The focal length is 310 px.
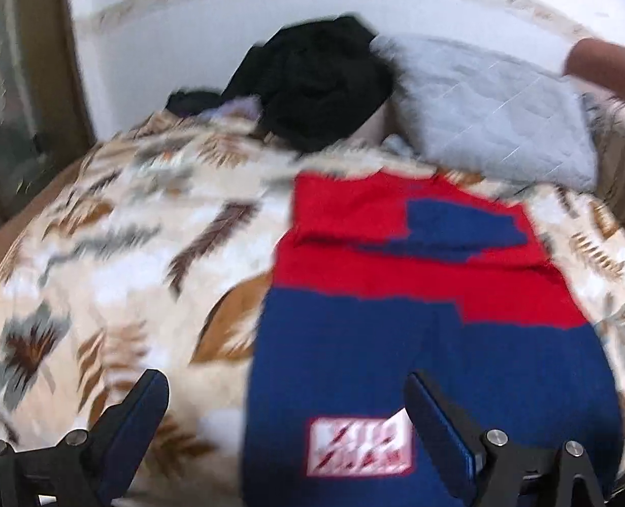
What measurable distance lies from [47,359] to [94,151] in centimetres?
59.7

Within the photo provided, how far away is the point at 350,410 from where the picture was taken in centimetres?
21.1

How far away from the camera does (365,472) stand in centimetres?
17.7

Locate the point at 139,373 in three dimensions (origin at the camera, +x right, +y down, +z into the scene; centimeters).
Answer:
(-14.9, 10.2, 22.4)

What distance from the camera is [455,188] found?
0.505 m

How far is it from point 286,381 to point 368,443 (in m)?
0.081

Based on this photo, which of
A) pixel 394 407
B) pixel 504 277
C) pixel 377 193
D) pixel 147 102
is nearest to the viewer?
pixel 394 407

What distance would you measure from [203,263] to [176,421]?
0.190 m

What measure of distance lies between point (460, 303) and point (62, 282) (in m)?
0.475

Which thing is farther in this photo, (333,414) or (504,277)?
(504,277)

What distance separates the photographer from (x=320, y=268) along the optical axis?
33.6 centimetres

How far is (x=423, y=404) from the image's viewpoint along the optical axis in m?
0.089

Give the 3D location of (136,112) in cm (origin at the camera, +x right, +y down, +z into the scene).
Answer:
(-71.2, -61.7, 105.4)

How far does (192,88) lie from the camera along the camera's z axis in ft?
3.230

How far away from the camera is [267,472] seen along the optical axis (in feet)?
0.580

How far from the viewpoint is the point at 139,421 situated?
73mm

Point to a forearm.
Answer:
(616,65)

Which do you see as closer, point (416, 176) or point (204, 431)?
point (204, 431)
